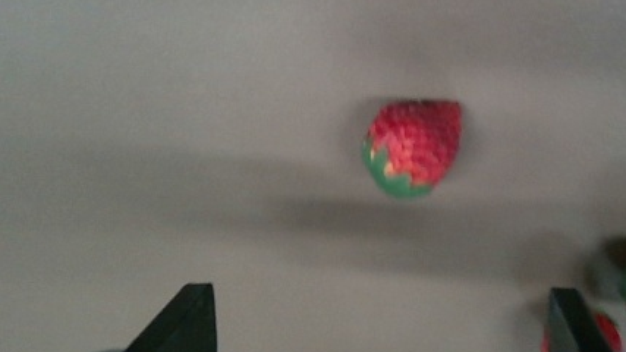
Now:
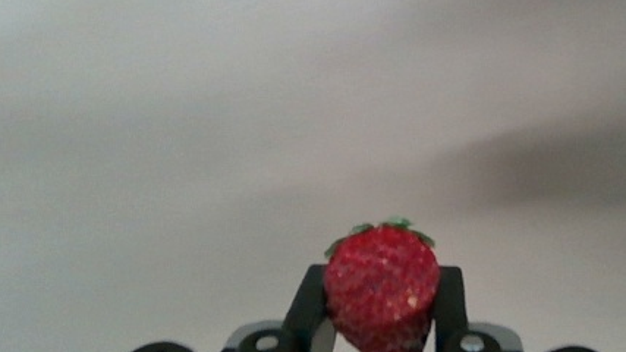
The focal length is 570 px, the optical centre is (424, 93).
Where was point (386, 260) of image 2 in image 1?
moved
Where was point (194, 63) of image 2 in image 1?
out of view
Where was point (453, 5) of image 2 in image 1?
out of view
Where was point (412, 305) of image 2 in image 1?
moved
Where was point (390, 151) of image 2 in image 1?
out of view
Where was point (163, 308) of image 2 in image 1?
out of view
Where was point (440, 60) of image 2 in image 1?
out of view
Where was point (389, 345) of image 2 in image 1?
moved
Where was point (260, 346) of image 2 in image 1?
on the gripper
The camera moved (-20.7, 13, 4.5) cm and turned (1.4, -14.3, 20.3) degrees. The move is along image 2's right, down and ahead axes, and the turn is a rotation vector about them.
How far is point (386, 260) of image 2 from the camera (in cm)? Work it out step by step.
Same point in image 1: it moved, so can't triangulate
Depth by eye ≈ 13.9 cm
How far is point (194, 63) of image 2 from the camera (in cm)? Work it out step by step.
Same point in image 1: out of view, so can't triangulate
Depth by eye ≈ 23.8 cm
